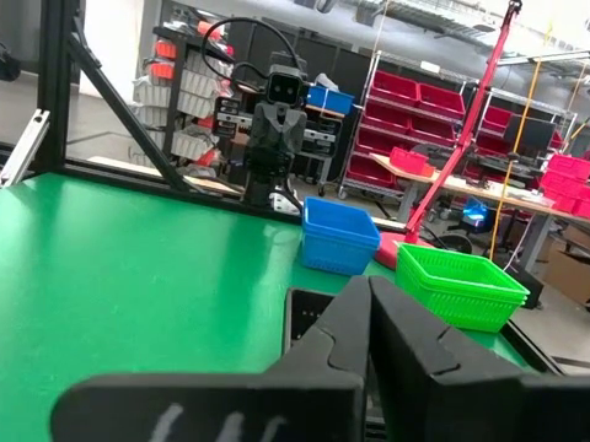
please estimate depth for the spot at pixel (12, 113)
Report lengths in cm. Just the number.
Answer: 400.6
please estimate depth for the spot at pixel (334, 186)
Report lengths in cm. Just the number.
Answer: 468.7
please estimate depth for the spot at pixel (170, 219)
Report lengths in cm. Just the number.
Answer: 64.3
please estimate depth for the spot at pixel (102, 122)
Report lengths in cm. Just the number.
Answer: 469.1
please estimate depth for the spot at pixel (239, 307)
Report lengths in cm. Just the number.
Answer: 44.4
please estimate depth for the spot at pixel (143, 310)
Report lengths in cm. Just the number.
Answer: 40.1
